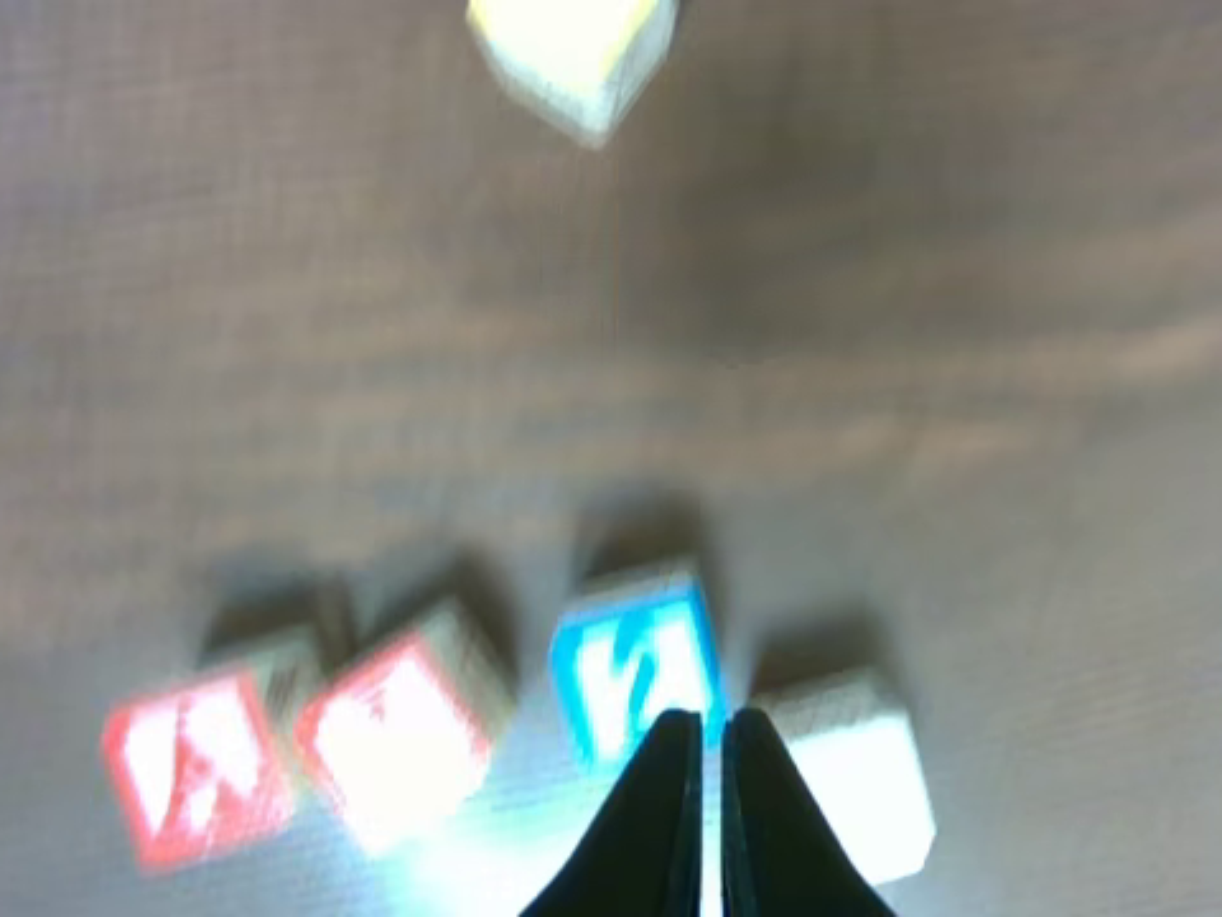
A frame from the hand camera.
1. I'd like the distance from the camera to the cube @ [403, 727]. A rough figure will do.
16 cm.
2. Can I get the width of the cube @ [403, 727]? A rough figure will do.
4 cm.
3. What's the distance from my viewpoint to the block @ [635, 653]? A rough figure will do.
16 cm.
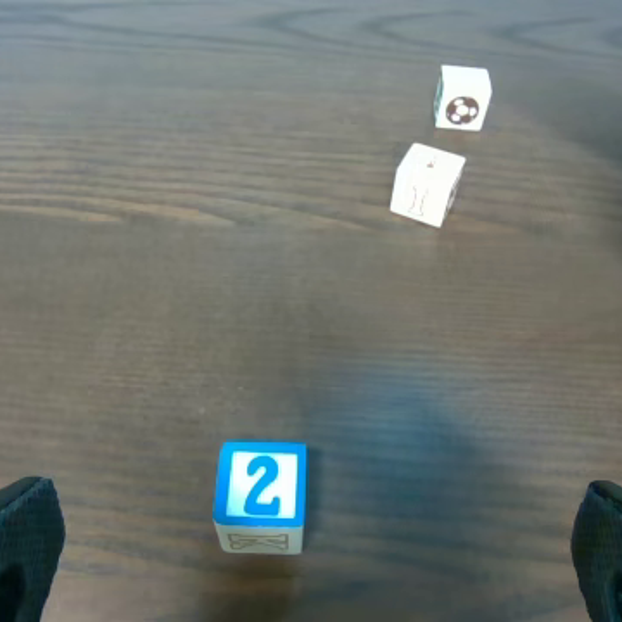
4. I'd like the distance from the camera to the block @ [261, 467]. A rough figure will do.
19 cm.
5. Can I get the width of the block @ [261, 467]? A rough figure will do.
3 cm.
6. What's the distance from my viewpoint to the cube @ [460, 106]? A rough figure will do.
36 cm.
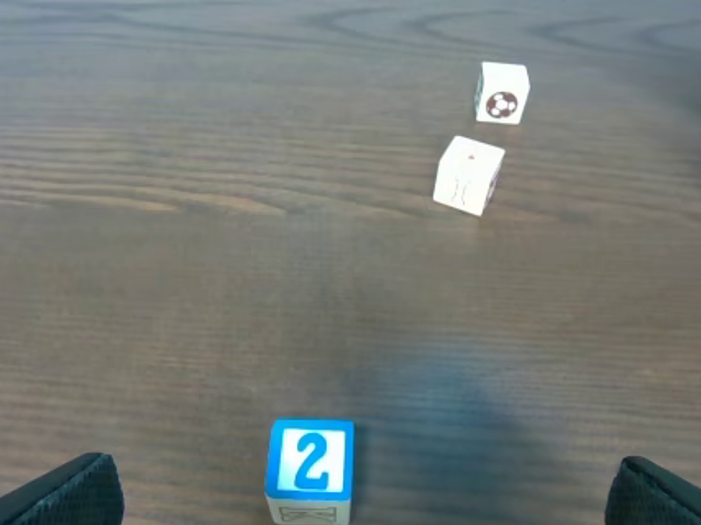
7. I'd like the distance from the camera to the block @ [311, 442]. A rough figure will do.
19 cm.
8. What's the distance from my viewpoint to the cube @ [471, 161]? A rough figure will do.
30 cm.
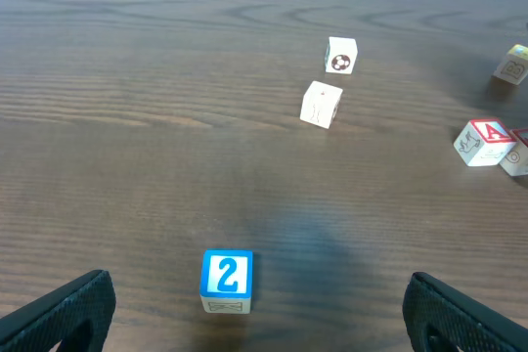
9. I'd like the distance from the camera to the cube @ [522, 58]. A rough figure will do.
36 cm.
10. What's the distance from my viewpoint to the block @ [227, 263]? A rough figure will do.
19 cm.
